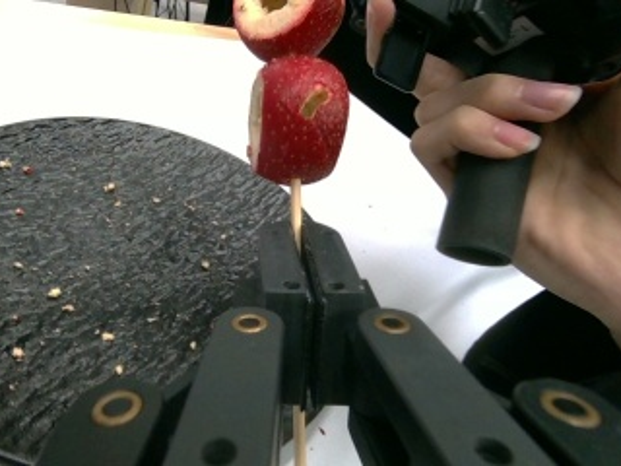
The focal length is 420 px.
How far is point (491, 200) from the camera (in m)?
0.14
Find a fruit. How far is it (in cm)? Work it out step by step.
Position in the image: (299, 105)
Endpoints: (295, 178), (302, 56)
Size in pixels = √((302 - 295)² + (178 - 56)²) = 122 px
Actual size ≈ 2.5 cm
Depth = focal length × actual size / size in pixels = 420 × 2.5 / 122 = 8.6 cm
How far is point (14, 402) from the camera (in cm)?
13.3
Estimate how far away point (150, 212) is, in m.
0.23
